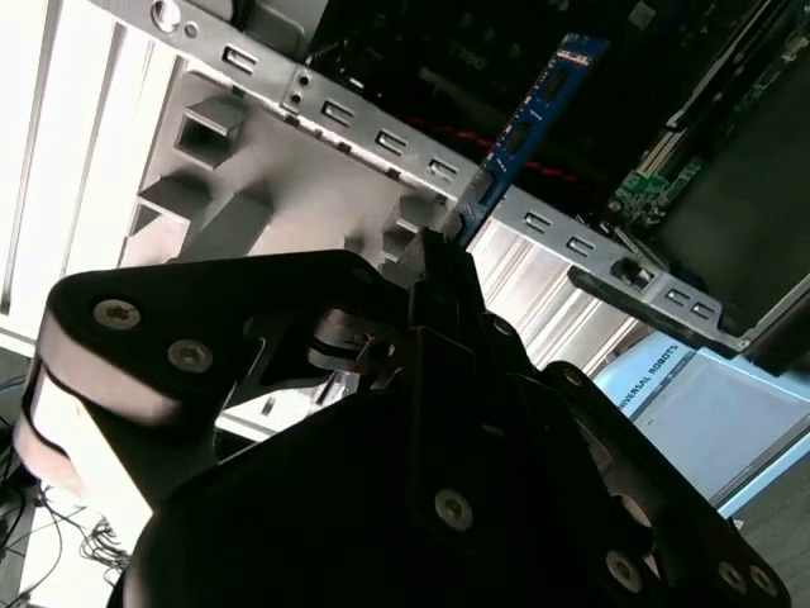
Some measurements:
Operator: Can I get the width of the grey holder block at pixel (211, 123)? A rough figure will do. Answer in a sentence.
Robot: The physical width of the grey holder block at pixel (211, 123) comes out to 38 mm.
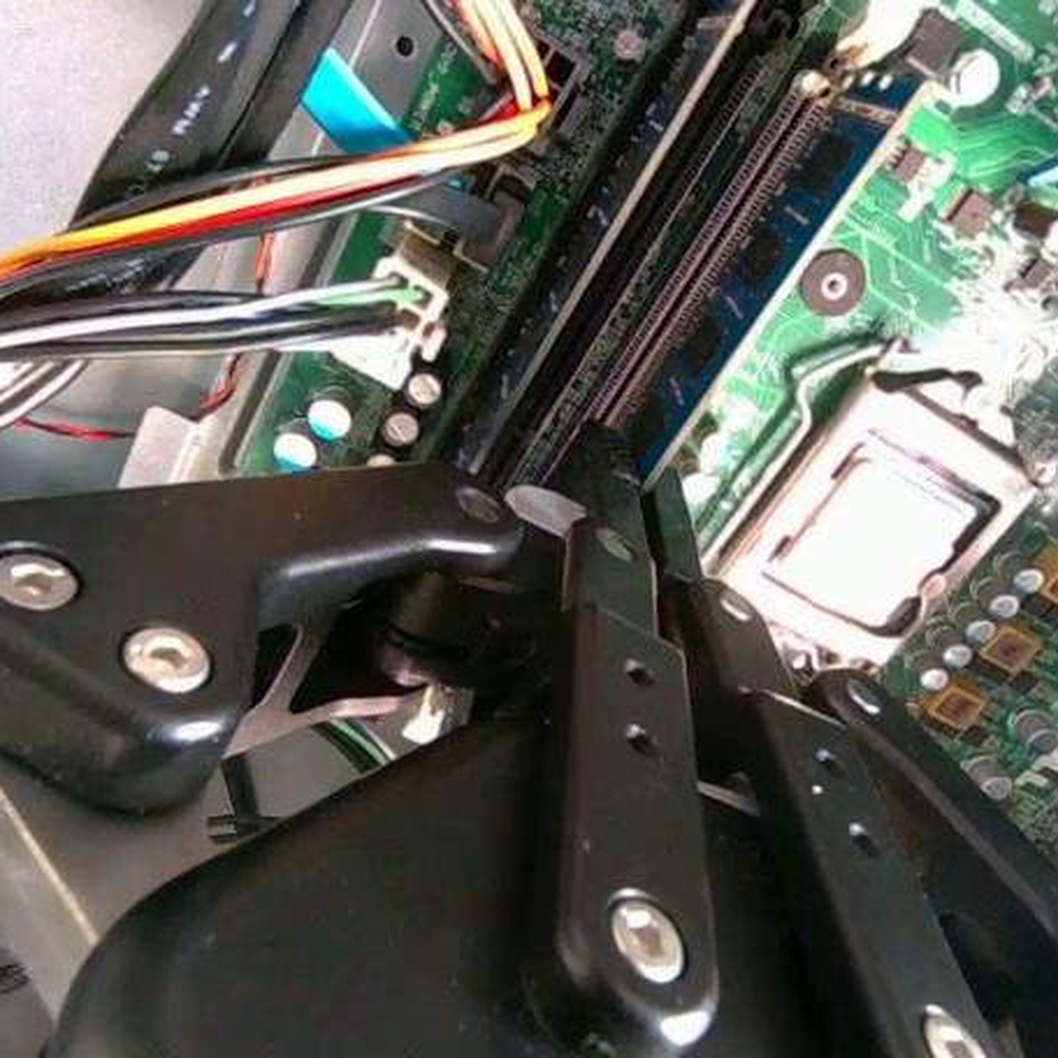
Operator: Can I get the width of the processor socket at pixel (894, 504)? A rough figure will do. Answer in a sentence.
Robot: The physical width of the processor socket at pixel (894, 504) comes out to 55 mm.
